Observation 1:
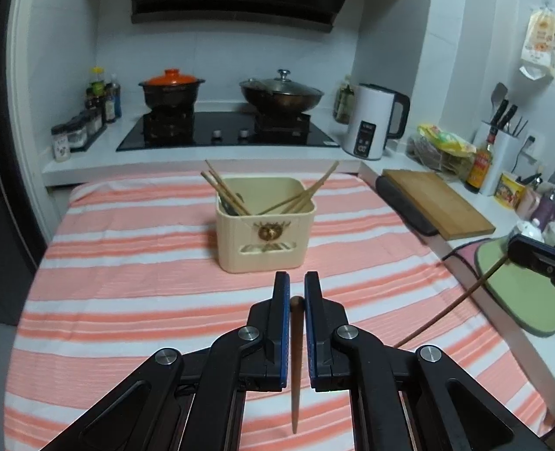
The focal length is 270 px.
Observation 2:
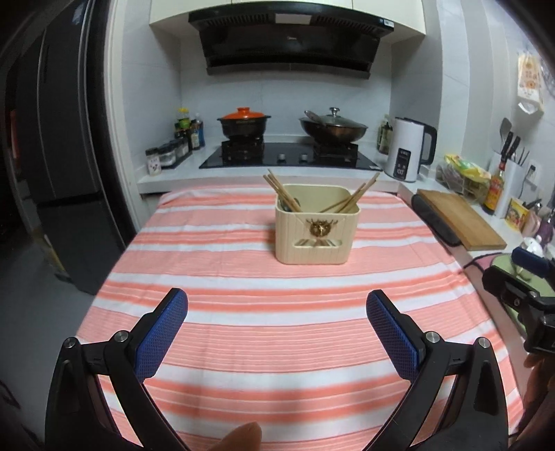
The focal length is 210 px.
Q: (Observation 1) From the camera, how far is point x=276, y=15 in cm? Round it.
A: 87
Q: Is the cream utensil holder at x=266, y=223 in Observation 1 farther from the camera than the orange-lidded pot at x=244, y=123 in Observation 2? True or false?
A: false
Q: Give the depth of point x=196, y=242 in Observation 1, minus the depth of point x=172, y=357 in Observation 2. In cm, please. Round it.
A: 25
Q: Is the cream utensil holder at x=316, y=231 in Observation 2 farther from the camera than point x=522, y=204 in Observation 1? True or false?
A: false
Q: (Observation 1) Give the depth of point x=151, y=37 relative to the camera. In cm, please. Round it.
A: 87
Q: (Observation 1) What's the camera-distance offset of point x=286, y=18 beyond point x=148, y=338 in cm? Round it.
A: 62
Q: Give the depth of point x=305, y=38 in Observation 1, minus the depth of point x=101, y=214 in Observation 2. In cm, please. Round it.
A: 32
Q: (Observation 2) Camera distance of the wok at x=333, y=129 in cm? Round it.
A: 78
